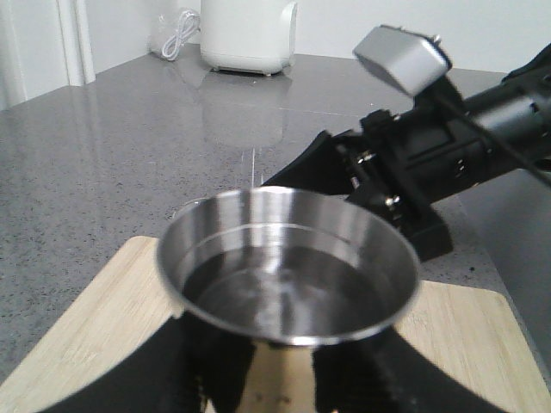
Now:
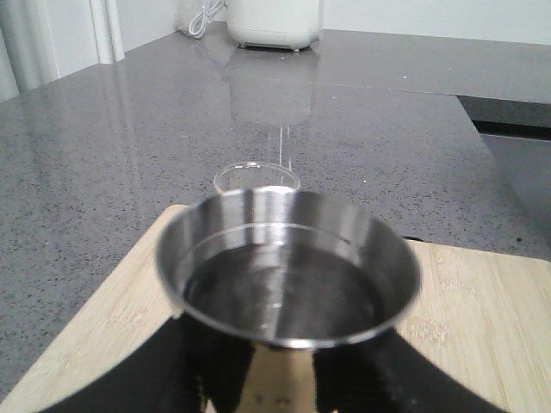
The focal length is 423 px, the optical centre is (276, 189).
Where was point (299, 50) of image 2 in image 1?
[271, 75]
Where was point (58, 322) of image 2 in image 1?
[10, 361]
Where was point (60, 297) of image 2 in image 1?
[14, 334]
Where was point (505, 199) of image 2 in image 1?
[461, 227]
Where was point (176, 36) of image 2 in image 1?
[149, 58]
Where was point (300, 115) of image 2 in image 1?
[269, 141]
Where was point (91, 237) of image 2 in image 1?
[50, 270]
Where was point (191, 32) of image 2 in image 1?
[164, 54]
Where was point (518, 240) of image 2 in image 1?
[471, 269]
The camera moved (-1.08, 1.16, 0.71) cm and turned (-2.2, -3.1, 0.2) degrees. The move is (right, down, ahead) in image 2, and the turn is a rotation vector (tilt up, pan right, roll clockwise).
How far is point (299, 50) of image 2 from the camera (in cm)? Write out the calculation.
In image 1: (271, 75)
Lens distortion: small
Corrected for the turn = (271, 75) rotated by (2.2, 3.1, -0.2) degrees = (294, 57)
Parallax in y = 57 - 50 = 7 px, too small to triangulate
Depth ~ 95.2 cm
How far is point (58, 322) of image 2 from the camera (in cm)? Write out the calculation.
In image 1: (10, 361)
Lens distortion: small
Corrected for the turn = (10, 361) rotated by (2.2, 3.1, -0.2) degrees = (45, 338)
Parallax in y = 338 - 322 = 16 px
Pixels from centre = 338 - 189 = 149 px
Depth = (focal length * move down - pixels from centre * move ahead) / parallax = (423 * 1.16 - 149 * 0.71) / 16 = (490.68 - 105.79) / 16 = 384.89 / 16 = 24.1 cm
